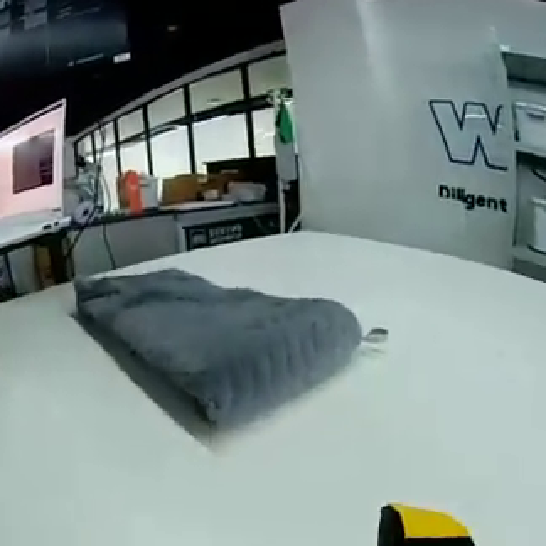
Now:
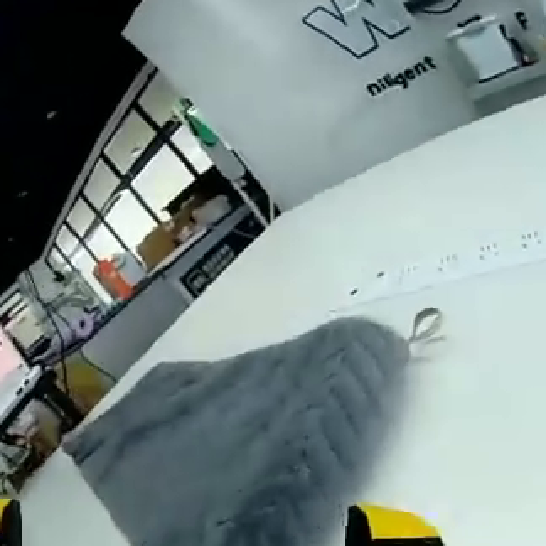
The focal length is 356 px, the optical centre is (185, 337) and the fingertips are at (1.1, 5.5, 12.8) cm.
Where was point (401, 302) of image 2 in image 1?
[366, 318]
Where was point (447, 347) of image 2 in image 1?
[382, 357]
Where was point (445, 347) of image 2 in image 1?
[381, 357]
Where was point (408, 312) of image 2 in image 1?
[369, 324]
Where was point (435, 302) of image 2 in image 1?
[388, 329]
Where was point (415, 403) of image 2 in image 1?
[346, 374]
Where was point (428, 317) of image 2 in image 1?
[379, 334]
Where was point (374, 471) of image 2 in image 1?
[304, 392]
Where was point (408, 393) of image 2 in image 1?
[347, 362]
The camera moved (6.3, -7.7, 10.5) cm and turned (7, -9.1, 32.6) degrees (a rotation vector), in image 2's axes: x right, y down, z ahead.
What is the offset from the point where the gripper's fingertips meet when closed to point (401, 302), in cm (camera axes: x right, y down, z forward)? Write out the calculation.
Match in image 1: (366, 318)
Lens distortion: too large to triangulate
Estimated depth ≈ 25.9 cm
Right of the camera ≈ 18.3 cm
Down from the camera ≈ -3.0 cm
Offset = (right, down, depth) - fingertips = (18.3, -3.0, 25.9) - (1.1, 5.5, 12.8) = (17.2, -8.5, 13.1) cm
Is that point where the fingertips would close? no
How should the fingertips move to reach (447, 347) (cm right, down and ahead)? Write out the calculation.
Match in image 1: (382, 357)
Lens distortion: too large to triangulate
Estimated depth ≈ 18.5 cm
Right of the camera ≈ 17.0 cm
Down from the camera ≈ 0.6 cm
Offset = (right, down, depth) - fingertips = (17.0, 0.6, 18.5) - (1.1, 5.5, 12.8) = (15.9, -4.9, 5.7) cm
Is that point where the fingertips would close? no
